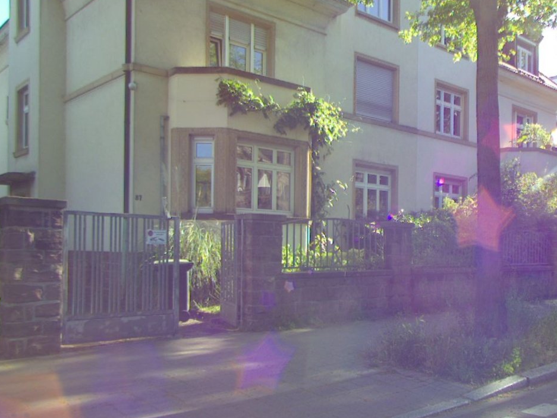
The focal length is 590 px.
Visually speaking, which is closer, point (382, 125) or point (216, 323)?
point (216, 323)

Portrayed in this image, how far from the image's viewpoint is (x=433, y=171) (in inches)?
796

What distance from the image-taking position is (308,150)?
1589 centimetres

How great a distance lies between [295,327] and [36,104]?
11.0m

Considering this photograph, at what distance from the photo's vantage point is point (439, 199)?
817 inches

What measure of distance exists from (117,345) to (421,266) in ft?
21.0

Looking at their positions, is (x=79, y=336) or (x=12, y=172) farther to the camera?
(x=12, y=172)

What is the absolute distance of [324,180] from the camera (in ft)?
55.7

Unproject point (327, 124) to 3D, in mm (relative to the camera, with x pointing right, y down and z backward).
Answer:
(1296, -2089, -15344)

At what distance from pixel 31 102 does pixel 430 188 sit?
493 inches

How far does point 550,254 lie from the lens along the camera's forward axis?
15.4 m

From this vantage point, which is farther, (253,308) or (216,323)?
(216,323)

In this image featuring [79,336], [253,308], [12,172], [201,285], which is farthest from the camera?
[12,172]

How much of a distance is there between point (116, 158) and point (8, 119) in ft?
21.4

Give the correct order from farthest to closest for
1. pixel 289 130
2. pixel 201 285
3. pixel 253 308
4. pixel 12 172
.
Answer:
pixel 12 172 → pixel 289 130 → pixel 201 285 → pixel 253 308

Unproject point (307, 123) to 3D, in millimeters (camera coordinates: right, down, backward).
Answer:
(751, -2028, -14796)

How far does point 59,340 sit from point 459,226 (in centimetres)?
832

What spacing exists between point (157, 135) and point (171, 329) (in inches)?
251

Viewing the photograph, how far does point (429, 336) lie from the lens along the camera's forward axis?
7.60 m

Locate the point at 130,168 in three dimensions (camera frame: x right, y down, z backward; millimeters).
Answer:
(-3271, -850, -13612)

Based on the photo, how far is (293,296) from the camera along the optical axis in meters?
9.73

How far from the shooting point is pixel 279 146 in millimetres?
14730

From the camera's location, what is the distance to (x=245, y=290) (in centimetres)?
943
